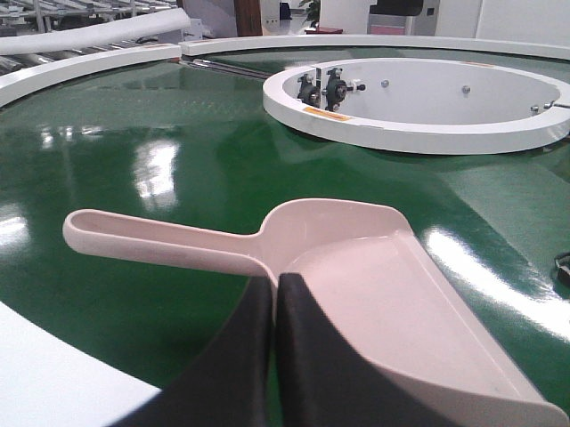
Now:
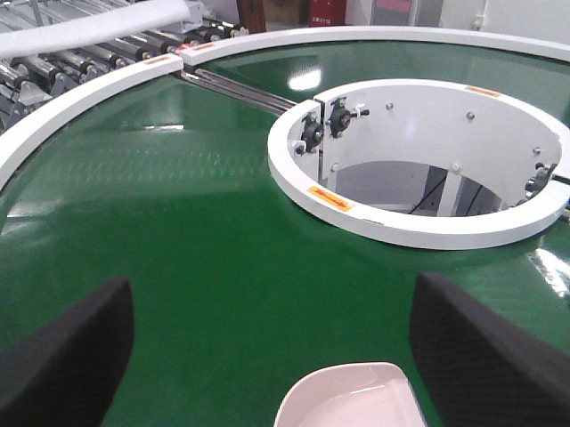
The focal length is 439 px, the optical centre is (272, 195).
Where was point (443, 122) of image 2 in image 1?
[438, 97]
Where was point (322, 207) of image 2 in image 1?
[319, 121]
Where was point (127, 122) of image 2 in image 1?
[122, 84]
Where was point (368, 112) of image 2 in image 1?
[364, 87]
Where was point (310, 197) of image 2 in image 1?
[305, 113]
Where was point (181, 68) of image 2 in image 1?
[179, 56]
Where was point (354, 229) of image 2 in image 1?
[353, 139]
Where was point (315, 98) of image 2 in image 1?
[311, 66]
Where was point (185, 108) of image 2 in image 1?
[182, 79]
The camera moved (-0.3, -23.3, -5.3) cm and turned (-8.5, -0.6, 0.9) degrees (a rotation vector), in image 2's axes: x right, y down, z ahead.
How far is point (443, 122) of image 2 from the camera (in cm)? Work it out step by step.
In image 1: (438, 97)
Lens distortion: small
With the camera's turn undone = (438, 97) rotated by (8.5, 0.6, -0.9) degrees = (449, 22)
Parallax in y = 22 - 122 = -100 px
Pixels from centre = 22 - 195 = -173 px
Depth = (focal length · move down - pixels from centre · move ahead) / parallax = (439 · (-23.3) - (-173) · (-5.3)) / (-100) = (-10228.7 - 916.9) / (-100) = -11145.6 / (-100) = 111.5 cm
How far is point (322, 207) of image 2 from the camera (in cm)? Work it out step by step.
In image 1: (319, 121)
Lens distortion: small
With the camera's turn undone = (319, 121) rotated by (8.5, 0.6, -0.9) degrees = (324, 51)
Parallax in y = 51 - 207 = -156 px
Pixels from centre = 51 - 195 = -144 px
Depth = (focal length · move down - pixels from centre · move ahead) / parallax = (439 · (-23.3) - (-144) · (-5.3)) / (-156) = (-10228.7 - 763.2) / (-156) = -10991.9 / (-156) = 70.5 cm
